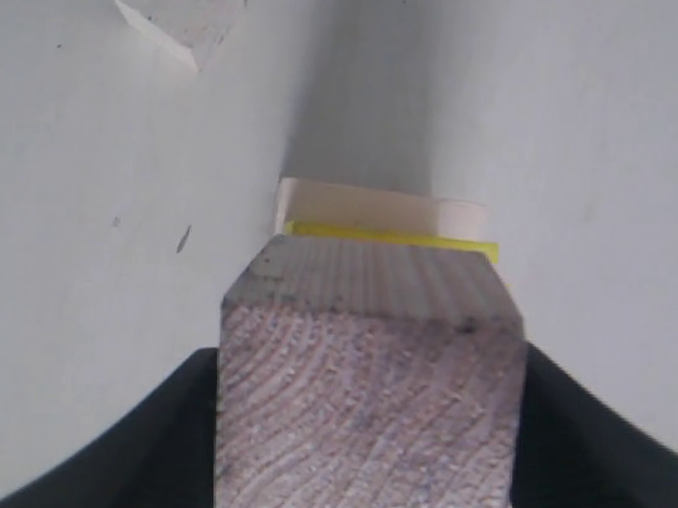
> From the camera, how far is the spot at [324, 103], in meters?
0.313 meters
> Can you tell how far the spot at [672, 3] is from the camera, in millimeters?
339 millimeters
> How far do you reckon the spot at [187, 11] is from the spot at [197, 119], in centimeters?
5.5 centimeters
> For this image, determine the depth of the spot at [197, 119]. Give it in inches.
12.0 inches
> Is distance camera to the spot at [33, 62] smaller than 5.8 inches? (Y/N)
N
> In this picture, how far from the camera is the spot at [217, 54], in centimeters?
30.6 centimeters
